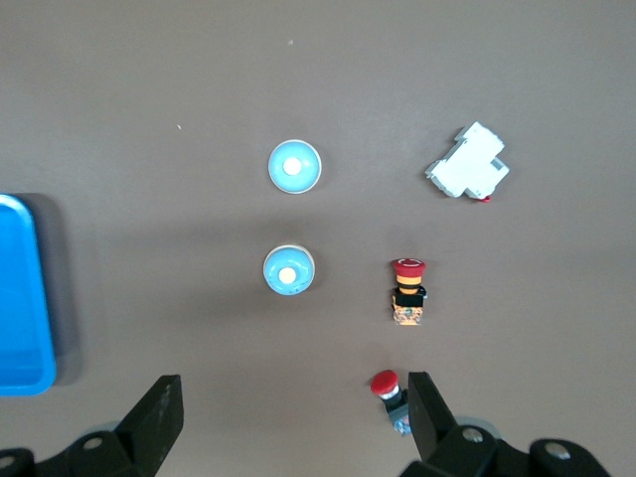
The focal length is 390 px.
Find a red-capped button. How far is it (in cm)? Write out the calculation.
Position in the image: (385, 382)
Opposite edges: (370, 389), (396, 376)
Size in the image = sqrt((396 - 370)^2 + (389 - 376)^2) = 29 px
True size: about 3.7 cm
Distance from the camera = focal length * true size / size in the image = 390 * 3.7 / 29 = 49.8 cm
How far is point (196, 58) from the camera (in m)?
0.46
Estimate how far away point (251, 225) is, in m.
0.48
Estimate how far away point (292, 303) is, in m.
0.50
